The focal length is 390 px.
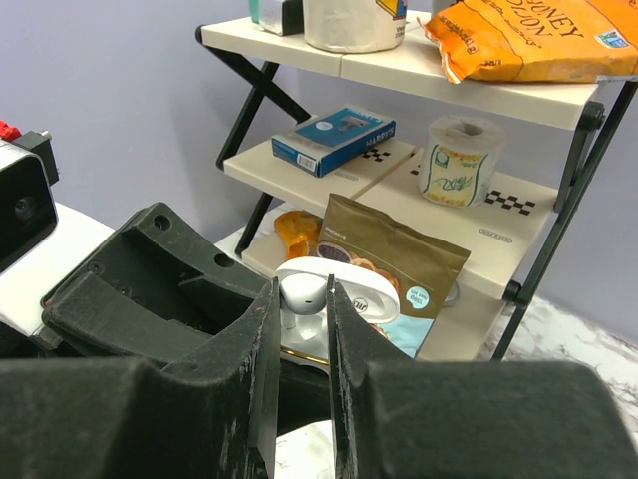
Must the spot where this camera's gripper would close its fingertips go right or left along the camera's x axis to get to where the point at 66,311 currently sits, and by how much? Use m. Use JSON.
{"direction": "left", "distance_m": 0.084}

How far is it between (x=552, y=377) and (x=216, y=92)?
2.564ft

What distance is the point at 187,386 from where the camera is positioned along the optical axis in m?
0.034

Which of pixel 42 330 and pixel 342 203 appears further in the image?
pixel 342 203

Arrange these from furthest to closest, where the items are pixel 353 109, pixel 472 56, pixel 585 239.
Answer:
pixel 353 109 → pixel 585 239 → pixel 472 56

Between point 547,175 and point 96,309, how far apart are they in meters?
0.650

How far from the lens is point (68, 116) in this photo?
22.22 inches

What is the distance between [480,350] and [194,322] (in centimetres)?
54.4

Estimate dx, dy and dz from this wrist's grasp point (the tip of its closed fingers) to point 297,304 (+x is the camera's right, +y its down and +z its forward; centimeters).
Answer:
(-0.1, 0.0, -2.8)

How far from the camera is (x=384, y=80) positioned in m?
0.384

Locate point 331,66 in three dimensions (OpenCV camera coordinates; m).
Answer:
(0.010, -0.186, 0.414)

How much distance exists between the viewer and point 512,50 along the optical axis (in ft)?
1.046

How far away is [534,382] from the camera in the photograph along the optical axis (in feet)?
0.110

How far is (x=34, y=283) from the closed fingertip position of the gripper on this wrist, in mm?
109

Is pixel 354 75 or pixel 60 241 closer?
pixel 60 241

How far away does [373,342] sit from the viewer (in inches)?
3.54

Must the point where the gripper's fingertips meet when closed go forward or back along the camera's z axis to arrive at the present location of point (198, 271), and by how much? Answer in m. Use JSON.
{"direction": "forward", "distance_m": 0.027}

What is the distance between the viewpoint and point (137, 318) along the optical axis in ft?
0.491

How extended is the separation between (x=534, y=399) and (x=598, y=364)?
73.0 cm

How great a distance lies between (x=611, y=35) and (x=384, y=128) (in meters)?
0.373

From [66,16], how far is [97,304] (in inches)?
21.69

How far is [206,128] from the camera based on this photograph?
745 millimetres

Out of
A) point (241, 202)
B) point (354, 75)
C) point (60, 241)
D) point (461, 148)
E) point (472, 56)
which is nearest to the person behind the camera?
point (60, 241)

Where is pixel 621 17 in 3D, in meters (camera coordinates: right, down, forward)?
(0.267, -0.199, 0.345)

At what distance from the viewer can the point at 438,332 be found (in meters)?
0.622

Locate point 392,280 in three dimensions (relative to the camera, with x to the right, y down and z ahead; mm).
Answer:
(87, 49, 485)

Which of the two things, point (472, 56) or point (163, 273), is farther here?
point (472, 56)
